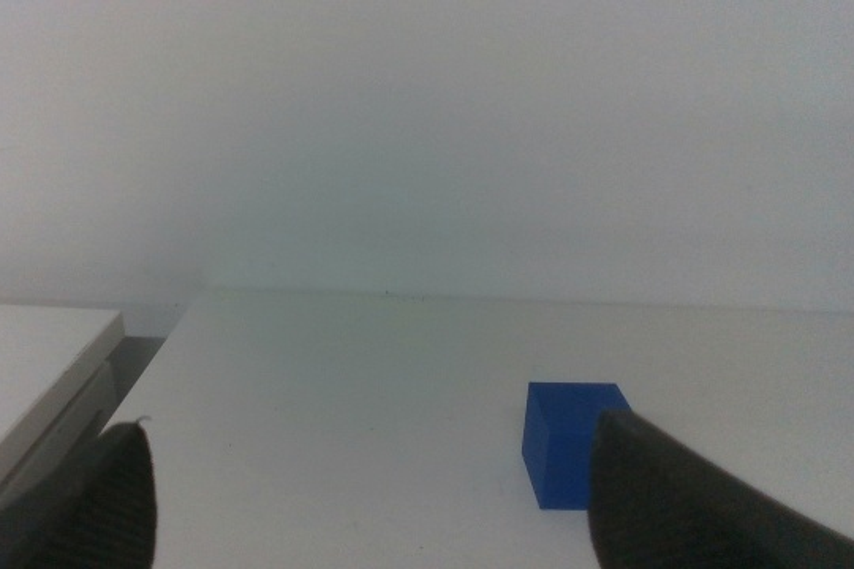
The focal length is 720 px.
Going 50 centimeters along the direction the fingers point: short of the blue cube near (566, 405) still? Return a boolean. False
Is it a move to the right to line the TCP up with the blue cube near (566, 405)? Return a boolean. True
